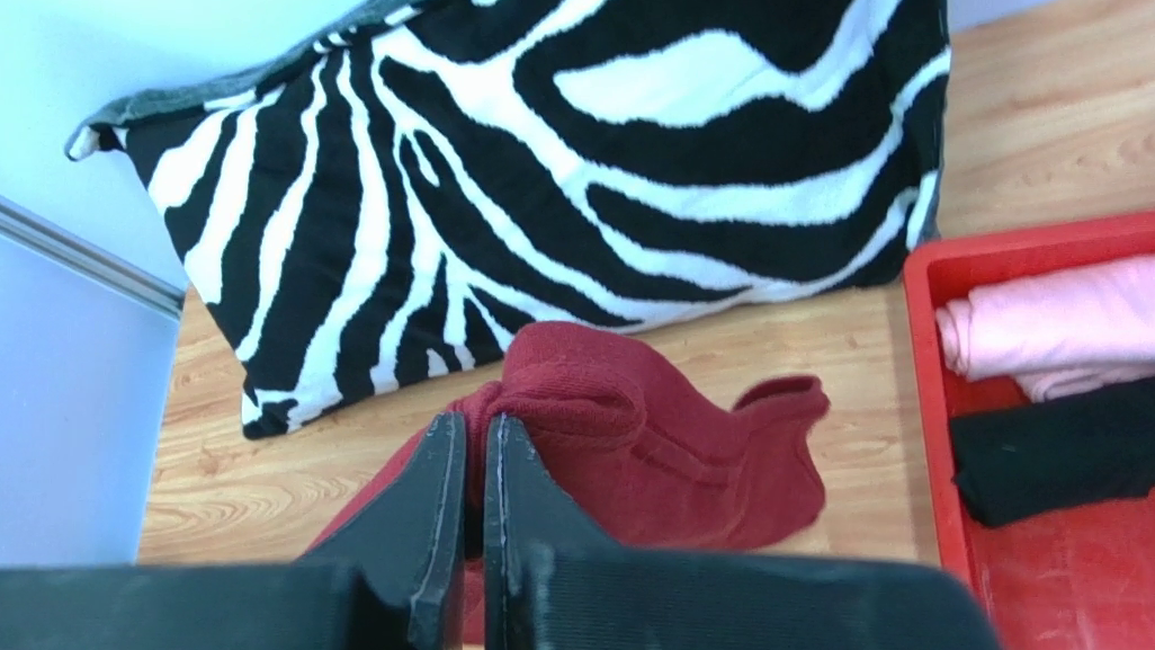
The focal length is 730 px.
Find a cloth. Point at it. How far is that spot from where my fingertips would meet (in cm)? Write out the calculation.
Where the fingertips would meet: at (469, 429), depth ≈ 14.9 cm
Cloth: at (1074, 451), depth ≈ 39.8 cm
Forward = object depth - fingertip depth = 39.8 - 14.9 = 24.9 cm
Right of the fingertips ≈ 33.5 cm
Down from the fingertips ≈ 4.1 cm
Distance = √(forward² + right² + down²) = √(24.9² + 33.5² + 4.1²) = 41.9 cm
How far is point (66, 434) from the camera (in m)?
0.88
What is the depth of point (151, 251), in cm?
95.2
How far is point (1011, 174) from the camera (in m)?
0.54
